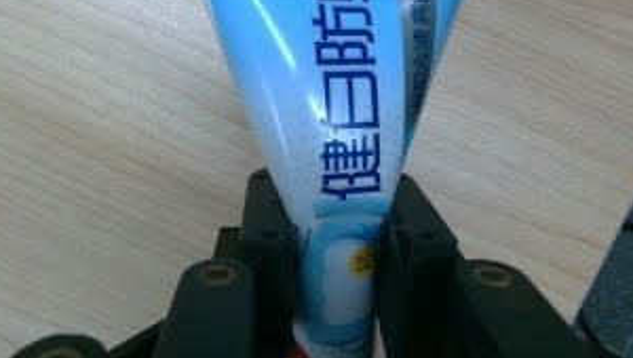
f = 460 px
Estimate how far the toothpaste tube located at (336, 78) lies from point (376, 24) in the physical scene. Use millimetres. A rough figure will do. Digits only.
11
Please compute the straight-line distance between point (313, 279) and point (262, 302). Use millimetres. A rough figure will do. Digits only.
11
For this photo, is point (615, 91) or the toothpaste tube located at (336, 78) closer to the camera?
toothpaste tube located at (336, 78)
From where this photo was taken, how far away is point (376, 24)? Use millimetres. A rough figure will do. Digits only.
73
What's the camera's distance to point (212, 291)? Use millimetres. A rough figure will do. Digits only.
66
How far from the camera would you say point (32, 49) is? Use millimetres. A rough figure will do. Digits only.
166
